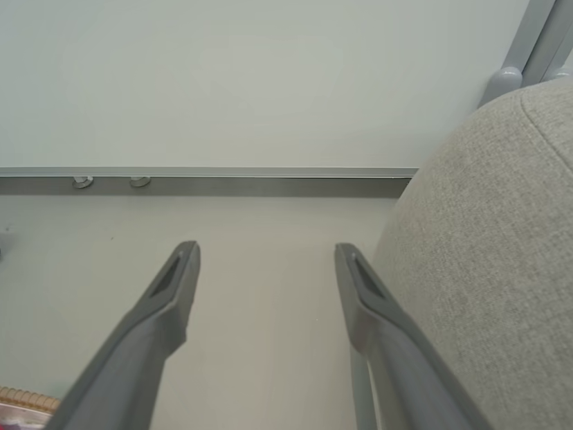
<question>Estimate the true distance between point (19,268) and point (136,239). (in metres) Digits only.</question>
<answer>0.182</answer>
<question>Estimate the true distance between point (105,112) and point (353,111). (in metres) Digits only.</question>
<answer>0.351</answer>
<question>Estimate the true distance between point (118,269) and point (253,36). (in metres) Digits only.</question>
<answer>0.373</answer>
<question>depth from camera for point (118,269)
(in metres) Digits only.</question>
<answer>0.487</answer>
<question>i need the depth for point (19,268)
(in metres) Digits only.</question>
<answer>0.484</answer>
